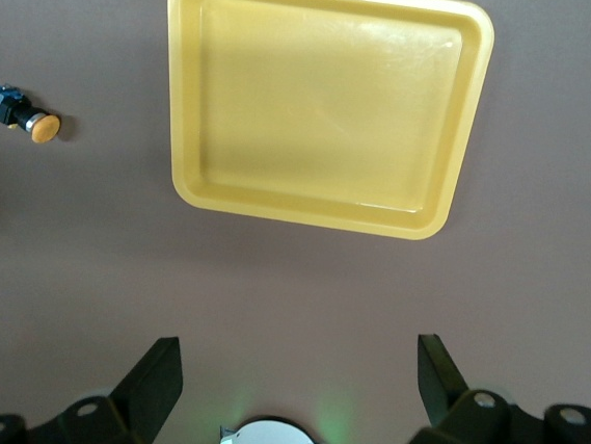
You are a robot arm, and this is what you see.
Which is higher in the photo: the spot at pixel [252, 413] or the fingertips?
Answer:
the fingertips
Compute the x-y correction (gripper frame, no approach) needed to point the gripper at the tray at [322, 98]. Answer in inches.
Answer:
0.4 to the right, then 5.4 up
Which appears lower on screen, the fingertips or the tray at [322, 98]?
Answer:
the fingertips
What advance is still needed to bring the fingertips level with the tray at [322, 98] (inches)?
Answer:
12.3
